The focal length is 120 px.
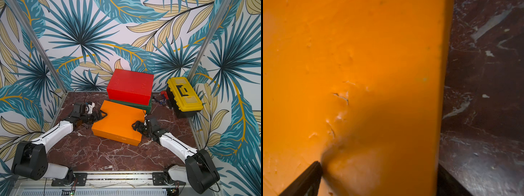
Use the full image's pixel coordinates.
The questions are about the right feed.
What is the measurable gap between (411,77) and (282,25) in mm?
146

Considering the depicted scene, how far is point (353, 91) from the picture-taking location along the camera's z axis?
7.8 centimetres

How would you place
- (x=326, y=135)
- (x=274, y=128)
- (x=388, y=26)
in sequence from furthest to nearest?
(x=274, y=128) > (x=326, y=135) > (x=388, y=26)

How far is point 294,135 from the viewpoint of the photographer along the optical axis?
4.04 inches

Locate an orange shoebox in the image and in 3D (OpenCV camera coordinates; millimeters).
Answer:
(335, 57), at (-42, -28, 82)

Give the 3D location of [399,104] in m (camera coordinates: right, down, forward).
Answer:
(0.003, 0.003, 0.068)

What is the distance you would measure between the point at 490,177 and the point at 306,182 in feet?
0.56

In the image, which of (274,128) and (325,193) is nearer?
(325,193)

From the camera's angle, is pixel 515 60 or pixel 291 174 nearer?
pixel 291 174

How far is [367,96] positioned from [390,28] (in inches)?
1.50

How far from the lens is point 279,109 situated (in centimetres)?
11.4

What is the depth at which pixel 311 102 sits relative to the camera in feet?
0.30

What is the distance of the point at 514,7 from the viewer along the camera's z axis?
0.13 metres

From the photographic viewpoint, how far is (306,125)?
0.10 m

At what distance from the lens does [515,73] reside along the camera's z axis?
0.13m

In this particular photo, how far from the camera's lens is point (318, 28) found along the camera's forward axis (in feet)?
0.29

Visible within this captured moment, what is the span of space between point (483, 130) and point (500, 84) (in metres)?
0.04

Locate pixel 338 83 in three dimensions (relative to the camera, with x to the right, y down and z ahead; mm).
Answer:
(-40, -9, 82)
